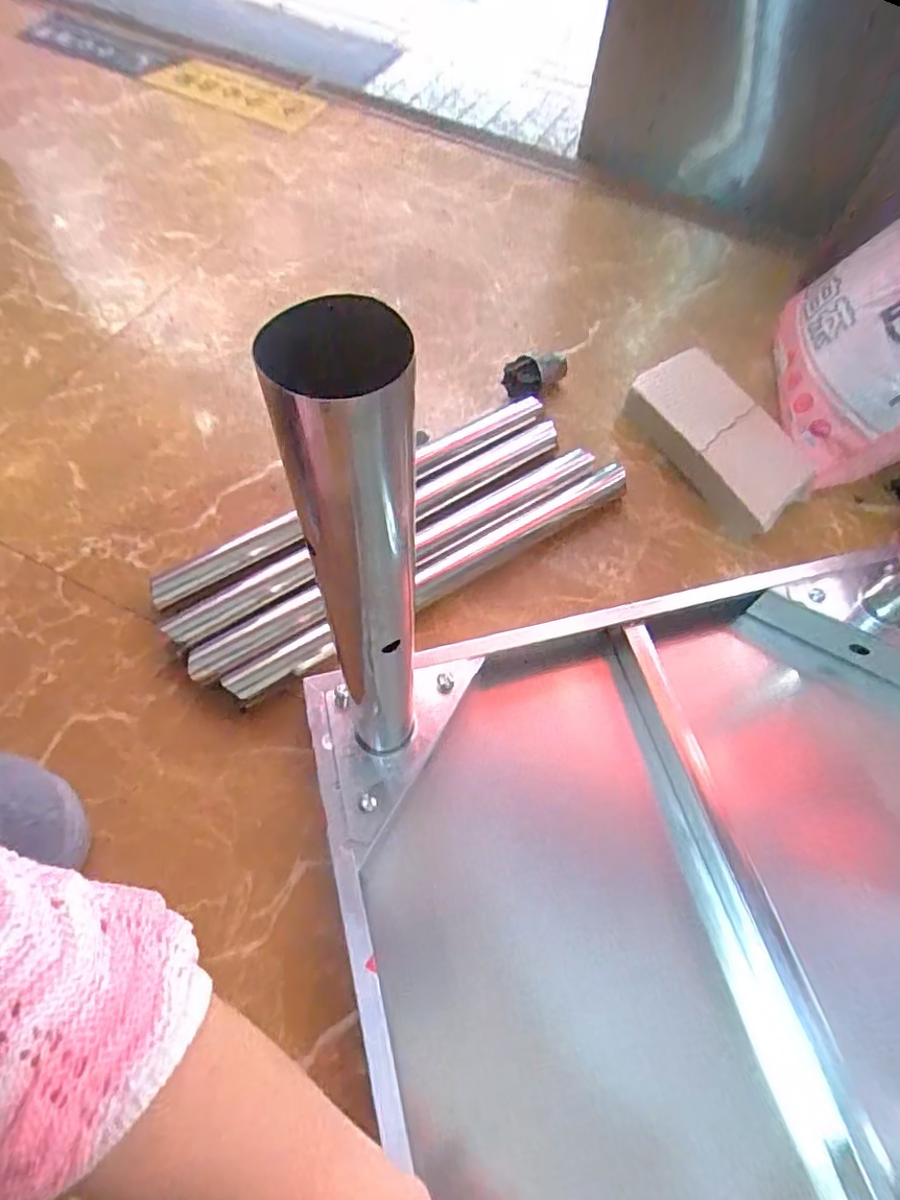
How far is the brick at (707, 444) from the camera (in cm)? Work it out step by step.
Opposite edges: (648, 369), (780, 516)
Physical size ≈ 18.2 cm
Size in the image = √((780 - 648)² + (516 - 369)²) = 198 px
Focal length ≈ 630 px
Depth = focal length · physical size / size in the image = 630 · 18.2 / 198 = 57.9 cm
